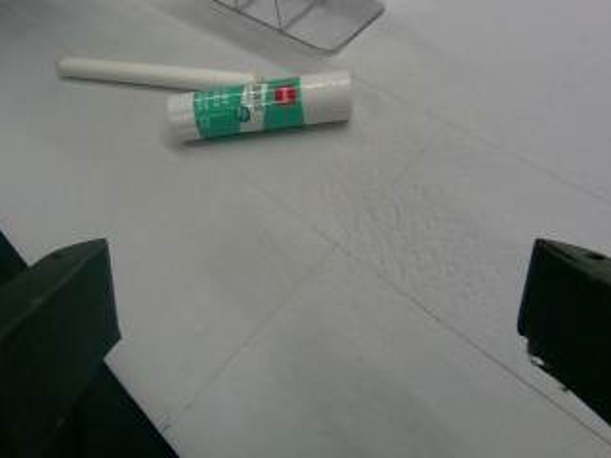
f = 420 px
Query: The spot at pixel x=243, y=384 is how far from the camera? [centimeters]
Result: It's roughly 16.8 cm from the lens.
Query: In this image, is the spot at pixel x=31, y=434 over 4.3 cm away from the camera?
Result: yep
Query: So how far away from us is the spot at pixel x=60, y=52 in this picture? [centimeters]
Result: The spot at pixel x=60, y=52 sits about 28.6 cm away.
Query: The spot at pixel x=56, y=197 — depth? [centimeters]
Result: Close to 22.3 cm.
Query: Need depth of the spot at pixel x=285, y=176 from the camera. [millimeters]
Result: Around 215 mm.
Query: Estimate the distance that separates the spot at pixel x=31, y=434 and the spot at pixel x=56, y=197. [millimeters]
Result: Around 198 mm, point to point.
